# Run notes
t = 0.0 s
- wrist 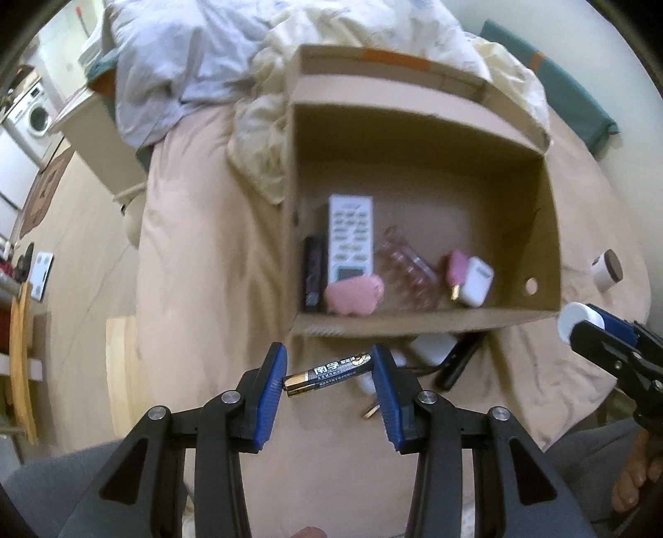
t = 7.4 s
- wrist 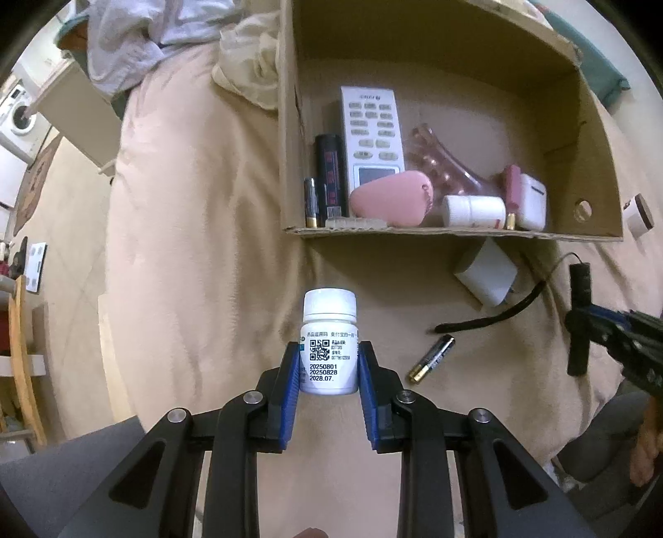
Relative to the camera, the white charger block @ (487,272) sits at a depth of 6.5 inches.
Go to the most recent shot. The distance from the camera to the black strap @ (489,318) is 7.0 inches.
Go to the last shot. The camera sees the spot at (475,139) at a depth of 7.3 inches.
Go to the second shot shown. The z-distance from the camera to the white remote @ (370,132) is 6.5 inches.
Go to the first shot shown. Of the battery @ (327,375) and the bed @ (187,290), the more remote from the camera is the bed.
